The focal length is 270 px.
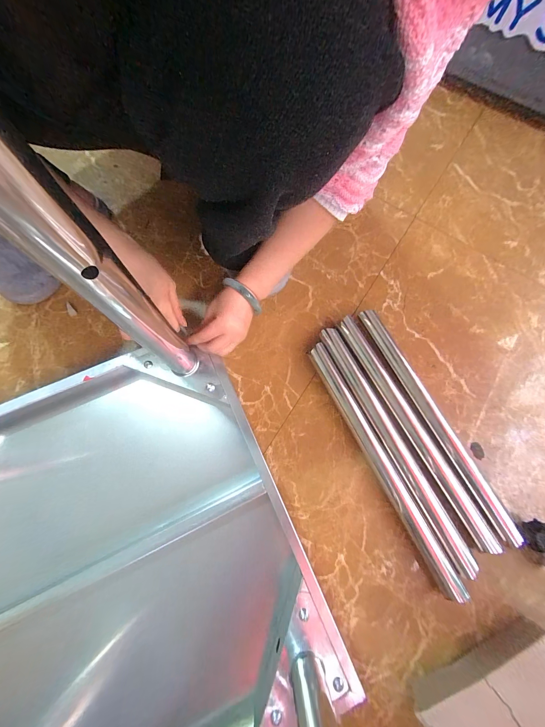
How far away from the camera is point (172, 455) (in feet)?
1.37

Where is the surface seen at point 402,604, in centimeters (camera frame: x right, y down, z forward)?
(17.3, 31.9, 35.8)

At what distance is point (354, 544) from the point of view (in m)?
0.37

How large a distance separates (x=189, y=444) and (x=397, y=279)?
0.44m

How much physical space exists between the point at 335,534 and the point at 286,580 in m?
0.09

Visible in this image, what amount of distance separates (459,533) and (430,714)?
19.0 cm

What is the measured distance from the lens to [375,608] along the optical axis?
357 millimetres

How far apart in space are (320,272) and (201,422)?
1.062ft

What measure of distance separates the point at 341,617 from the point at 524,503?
1.007ft

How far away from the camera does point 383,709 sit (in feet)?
1.08

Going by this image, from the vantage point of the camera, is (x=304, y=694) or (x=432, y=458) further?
(x=432, y=458)

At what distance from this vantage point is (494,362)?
0.44 meters

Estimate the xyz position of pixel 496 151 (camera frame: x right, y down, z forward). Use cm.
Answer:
(45.9, -43.5, 55.4)

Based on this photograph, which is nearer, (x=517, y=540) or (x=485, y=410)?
(x=517, y=540)

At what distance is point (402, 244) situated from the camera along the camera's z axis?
19.21 inches

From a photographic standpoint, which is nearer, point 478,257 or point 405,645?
point 405,645

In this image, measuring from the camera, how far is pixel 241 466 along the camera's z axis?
0.38m

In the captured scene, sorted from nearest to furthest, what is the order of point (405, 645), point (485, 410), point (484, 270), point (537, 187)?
point (405, 645)
point (485, 410)
point (484, 270)
point (537, 187)

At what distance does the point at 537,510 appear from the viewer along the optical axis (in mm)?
393

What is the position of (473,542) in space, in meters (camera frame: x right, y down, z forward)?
(0.267, 0.239, 0.360)

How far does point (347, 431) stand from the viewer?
403 millimetres

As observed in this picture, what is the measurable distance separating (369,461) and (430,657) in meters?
0.25

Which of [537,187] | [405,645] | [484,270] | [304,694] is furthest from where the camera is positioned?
[537,187]
